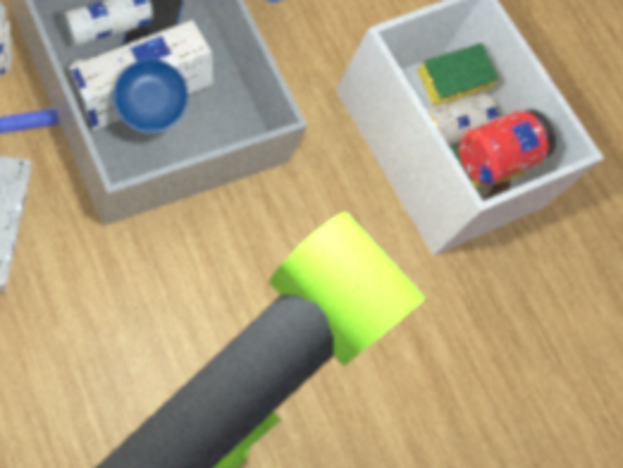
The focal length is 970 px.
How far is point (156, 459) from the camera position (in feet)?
2.70

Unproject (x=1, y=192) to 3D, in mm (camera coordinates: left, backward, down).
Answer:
(432, -1306, -59)

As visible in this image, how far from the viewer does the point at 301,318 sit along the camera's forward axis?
0.84 metres

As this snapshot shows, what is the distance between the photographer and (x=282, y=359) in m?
0.84

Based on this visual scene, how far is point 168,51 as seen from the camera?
4.555 ft

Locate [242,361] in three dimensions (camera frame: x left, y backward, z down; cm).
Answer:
(6.0, -84.1, 11.1)

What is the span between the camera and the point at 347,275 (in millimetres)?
841

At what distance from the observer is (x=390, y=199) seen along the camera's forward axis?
1.50 m

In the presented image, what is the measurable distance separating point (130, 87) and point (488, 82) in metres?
0.51

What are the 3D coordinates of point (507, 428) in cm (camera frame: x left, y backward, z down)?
(-26.4, -140.5, 26.9)

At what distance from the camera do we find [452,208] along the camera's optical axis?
1.38m

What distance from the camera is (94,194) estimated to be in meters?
1.35

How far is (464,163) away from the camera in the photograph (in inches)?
55.49
